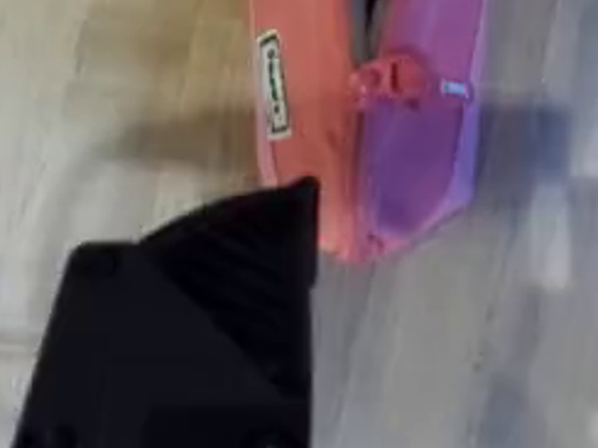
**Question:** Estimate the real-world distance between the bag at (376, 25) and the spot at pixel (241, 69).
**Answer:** 9.9 centimetres

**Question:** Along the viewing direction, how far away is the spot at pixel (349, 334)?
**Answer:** 34.6 centimetres

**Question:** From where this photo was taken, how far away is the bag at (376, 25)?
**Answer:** 25.9 centimetres

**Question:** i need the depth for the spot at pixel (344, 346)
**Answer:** 34.6 centimetres

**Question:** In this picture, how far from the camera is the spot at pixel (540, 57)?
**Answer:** 34.3 centimetres

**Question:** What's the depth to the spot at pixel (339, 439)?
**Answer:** 34.6 centimetres

